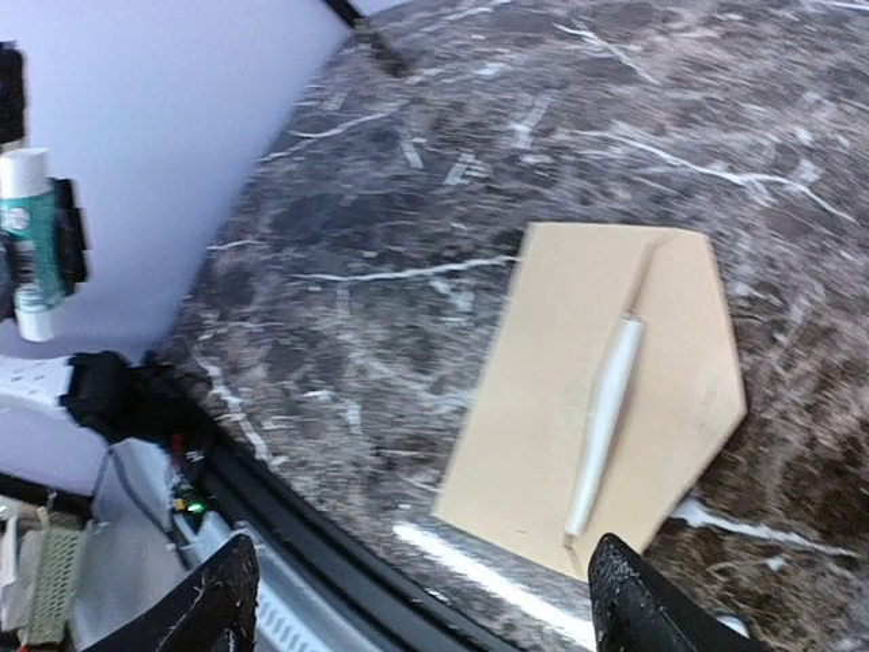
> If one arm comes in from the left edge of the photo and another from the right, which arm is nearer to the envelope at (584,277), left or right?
Right
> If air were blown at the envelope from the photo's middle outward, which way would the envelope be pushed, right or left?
Right
